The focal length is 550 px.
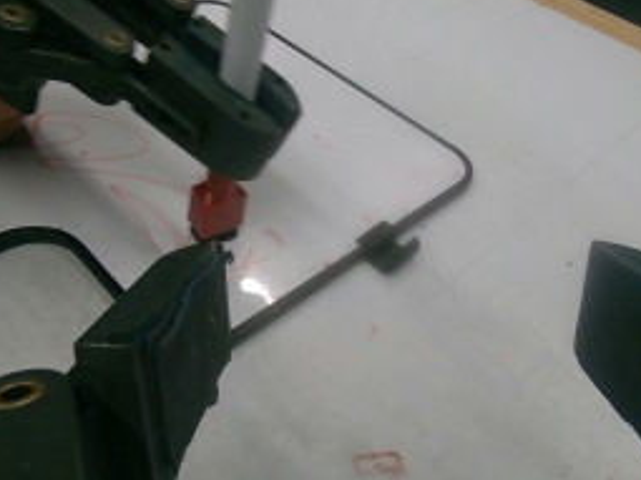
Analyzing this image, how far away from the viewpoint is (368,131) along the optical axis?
0.260 metres

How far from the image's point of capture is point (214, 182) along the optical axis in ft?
0.583

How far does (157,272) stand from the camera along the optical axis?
8.7 centimetres

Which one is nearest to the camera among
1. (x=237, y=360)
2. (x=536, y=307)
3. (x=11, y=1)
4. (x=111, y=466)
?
(x=111, y=466)

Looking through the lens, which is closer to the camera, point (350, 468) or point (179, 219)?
point (350, 468)

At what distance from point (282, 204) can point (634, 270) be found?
15.3cm

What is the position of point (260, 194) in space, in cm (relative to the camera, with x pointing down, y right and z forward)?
(-1.8, -2.4, 22.2)

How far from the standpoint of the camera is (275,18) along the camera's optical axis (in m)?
0.335

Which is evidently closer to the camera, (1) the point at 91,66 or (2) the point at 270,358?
(1) the point at 91,66

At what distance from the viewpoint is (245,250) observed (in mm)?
201

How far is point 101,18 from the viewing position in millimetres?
146

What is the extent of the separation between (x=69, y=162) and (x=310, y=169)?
3.76 inches

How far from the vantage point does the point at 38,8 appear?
142 millimetres

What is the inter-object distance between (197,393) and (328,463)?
8.2 cm

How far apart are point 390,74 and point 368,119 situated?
53 mm

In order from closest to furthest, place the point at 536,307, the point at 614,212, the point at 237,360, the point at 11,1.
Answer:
1. the point at 11,1
2. the point at 237,360
3. the point at 536,307
4. the point at 614,212

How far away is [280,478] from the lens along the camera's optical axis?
148 mm

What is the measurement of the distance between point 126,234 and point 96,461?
143 millimetres

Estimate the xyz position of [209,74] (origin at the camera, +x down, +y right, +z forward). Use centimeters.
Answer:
(-4.4, -2.9, 15.0)

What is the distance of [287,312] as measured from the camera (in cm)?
18.6

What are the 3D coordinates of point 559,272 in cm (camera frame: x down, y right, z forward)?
(1.3, 9.6, 21.2)

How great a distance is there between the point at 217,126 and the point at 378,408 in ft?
0.310
